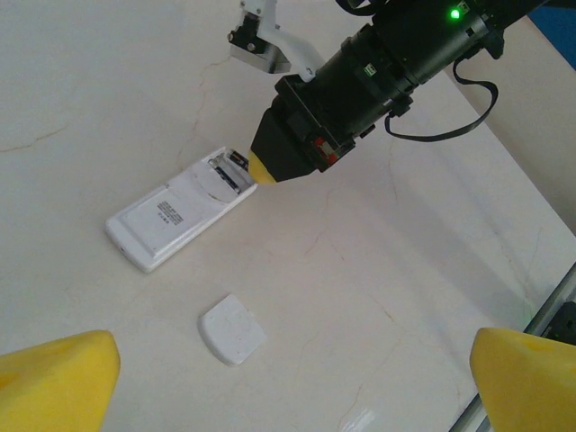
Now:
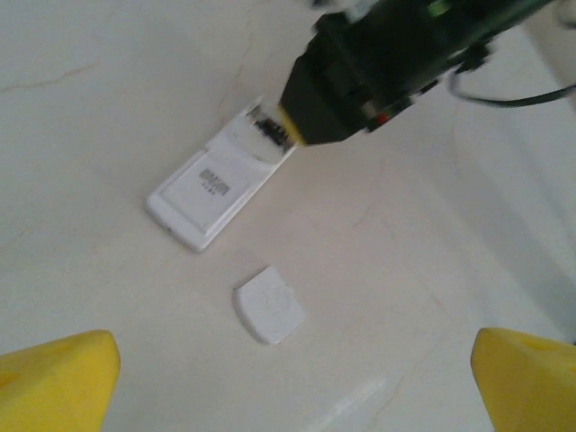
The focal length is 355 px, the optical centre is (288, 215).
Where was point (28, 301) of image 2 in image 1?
[3, 341]
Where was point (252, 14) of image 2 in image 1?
[204, 76]
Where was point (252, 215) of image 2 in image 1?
[212, 249]
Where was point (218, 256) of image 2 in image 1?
[182, 288]
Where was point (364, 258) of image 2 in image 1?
[317, 280]
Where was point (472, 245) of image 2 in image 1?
[416, 261]
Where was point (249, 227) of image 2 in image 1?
[210, 259]
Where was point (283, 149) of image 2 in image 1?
[239, 190]
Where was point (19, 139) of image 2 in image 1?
out of view
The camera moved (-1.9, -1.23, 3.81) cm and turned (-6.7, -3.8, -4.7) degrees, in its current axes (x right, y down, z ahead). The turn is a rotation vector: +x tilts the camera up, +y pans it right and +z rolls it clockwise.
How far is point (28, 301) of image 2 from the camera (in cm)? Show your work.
Match in image 1: (3, 341)
Lens distortion: small
Without the rotation = (3, 341) rotated by (6.7, 3.8, 4.7) degrees = (40, 270)
Parallax in y = 270 - 301 = -31 px
Pixels from centre = 270 - 215 = 55 px
Depth = (focal length × move down - pixels from centre × move ahead) / parallax = (355 × (-1.23) - 55 × 3.81) / (-31) = (-436.65 - 209.55) / (-31) = -646.2 / (-31) = 20.8 cm
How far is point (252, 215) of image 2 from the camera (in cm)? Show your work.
Match in image 1: (212, 249)
Lens distortion: small
Without the rotation = (212, 249) rotated by (6.7, 3.8, 4.7) degrees = (236, 202)
Parallax in x = 236 - 252 = -16 px
Pixels from centre = 236 - 288 = -52 px
Depth = (focal length × move right - pixels from centre × move ahead) / parallax = (355 × (-1.9) - (-52) × 3.81) / (-16) = (-674.5 - (-198.12)) / (-16) = -476.38 / (-16) = 29.8 cm
